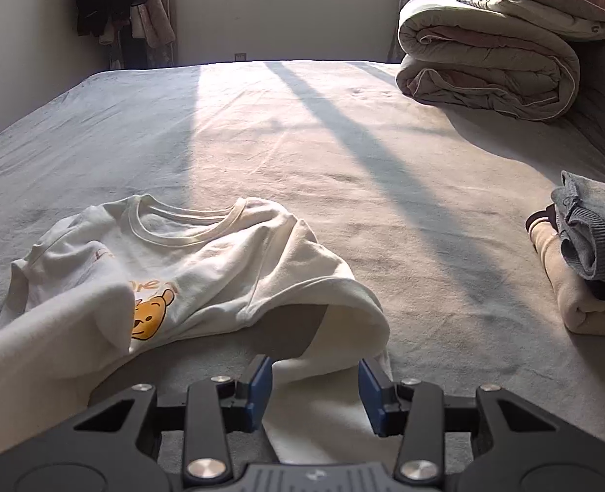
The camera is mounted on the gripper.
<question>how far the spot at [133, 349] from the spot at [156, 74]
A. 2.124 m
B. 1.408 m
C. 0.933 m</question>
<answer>B</answer>
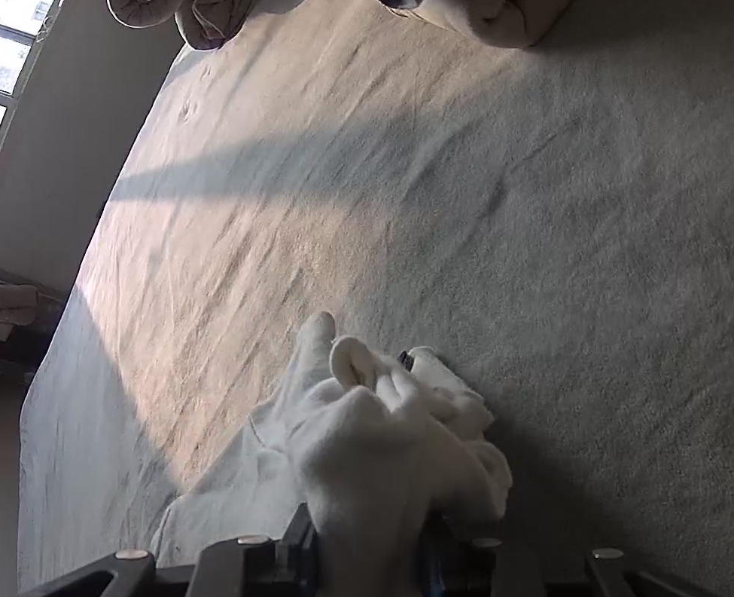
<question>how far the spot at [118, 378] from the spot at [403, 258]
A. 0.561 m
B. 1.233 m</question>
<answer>A</answer>
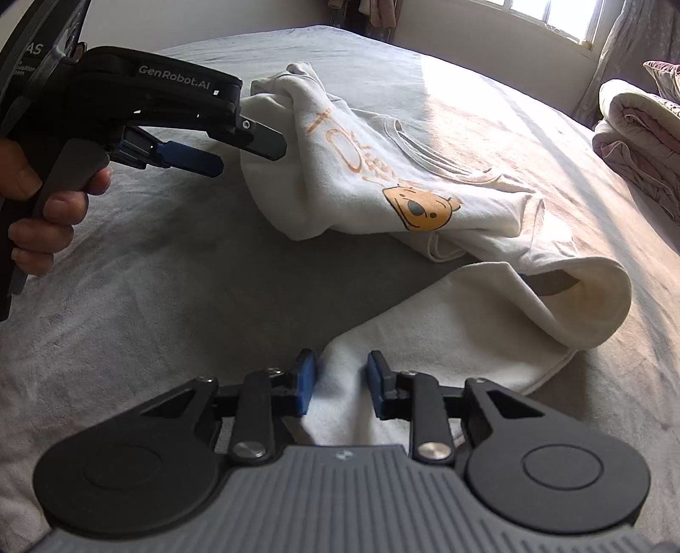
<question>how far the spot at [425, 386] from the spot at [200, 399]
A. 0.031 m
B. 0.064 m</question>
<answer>B</answer>
